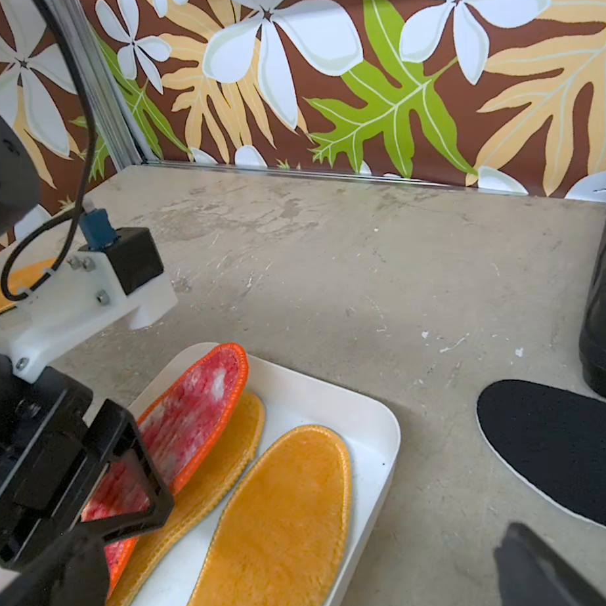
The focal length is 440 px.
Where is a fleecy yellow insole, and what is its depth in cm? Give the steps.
Location: (276, 553)
Edges: (209, 549), (324, 601)
Apparent size = √((324 − 209)² + (601 − 549)²) = 126 px
Actual size ≈ 7.3 cm
Distance = focal length × actual size ÷ apparent size = 440 × 7.3 ÷ 126 = 25.5 cm
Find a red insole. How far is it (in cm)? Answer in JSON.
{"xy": [184, 421], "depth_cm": 28.8}
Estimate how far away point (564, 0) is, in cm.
40.1
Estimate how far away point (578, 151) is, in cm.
46.4
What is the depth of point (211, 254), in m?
0.53
